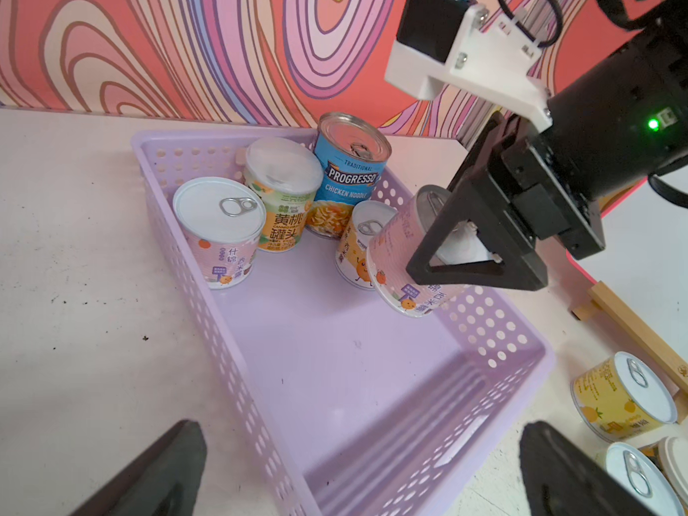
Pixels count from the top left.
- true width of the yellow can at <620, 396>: 96 mm
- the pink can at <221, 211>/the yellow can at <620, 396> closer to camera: the pink can
